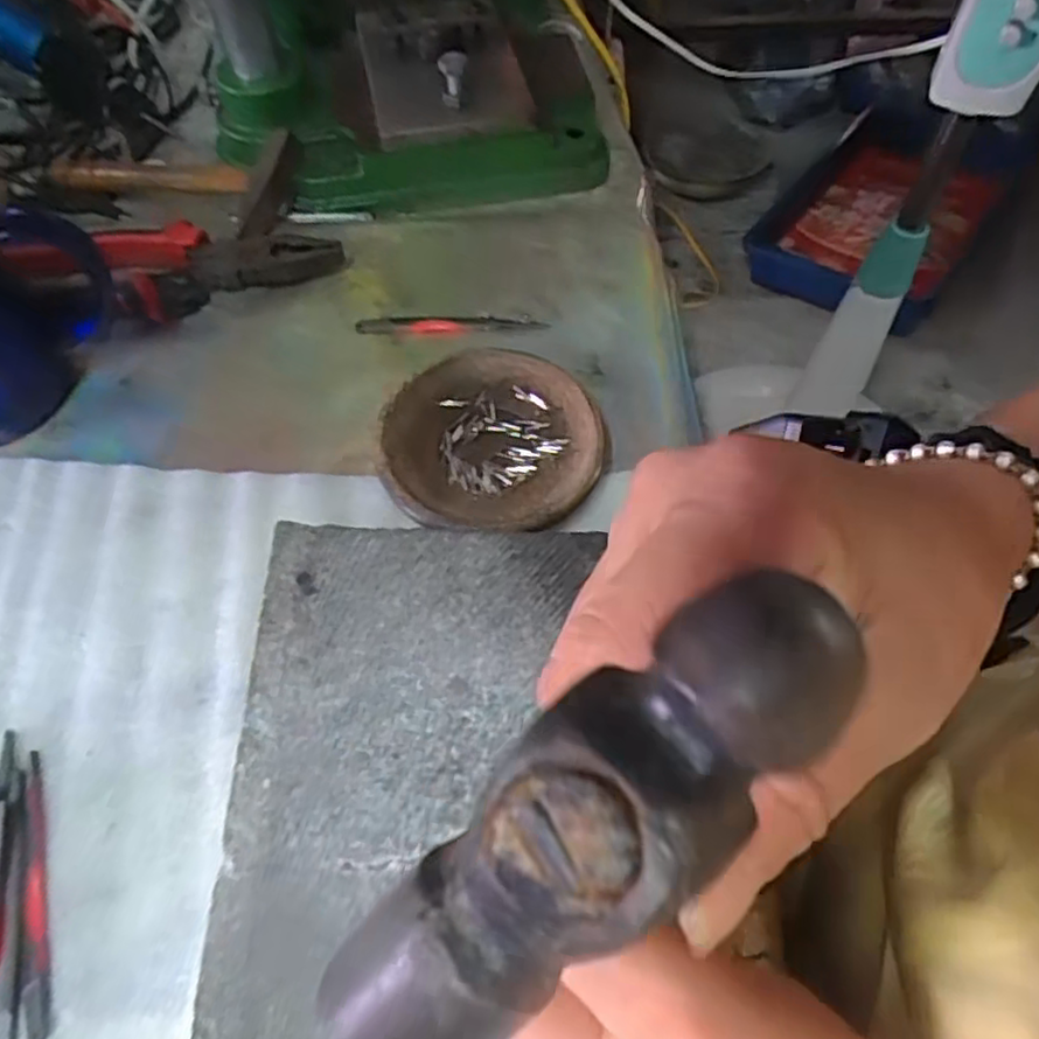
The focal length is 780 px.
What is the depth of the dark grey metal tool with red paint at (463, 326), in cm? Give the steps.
Edges: (355, 325), (548, 325)
True size ≈ 11.0 cm
Apparent size = 548 - 355 = 193 px
Depth = focal length · true size / apparent size = 780 · 11.0 / 193 = 44.5 cm
